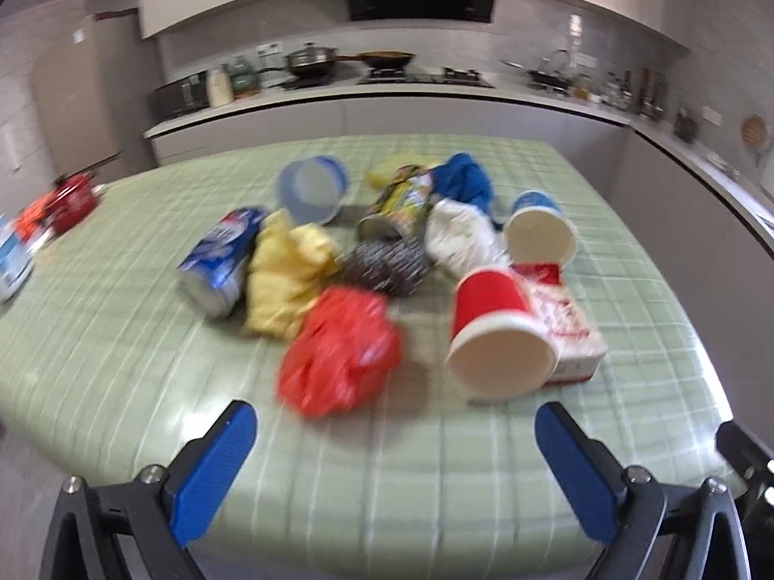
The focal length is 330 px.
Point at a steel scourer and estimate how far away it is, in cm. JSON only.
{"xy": [388, 265], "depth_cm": 26.4}
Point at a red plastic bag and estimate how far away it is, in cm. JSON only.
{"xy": [340, 352], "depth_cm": 18.3}
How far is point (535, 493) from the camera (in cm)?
15.5
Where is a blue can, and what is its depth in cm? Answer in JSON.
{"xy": [220, 265], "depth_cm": 23.8}
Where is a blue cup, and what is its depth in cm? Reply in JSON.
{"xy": [543, 230], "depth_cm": 26.7}
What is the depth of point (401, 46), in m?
1.54
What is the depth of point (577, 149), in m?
1.45
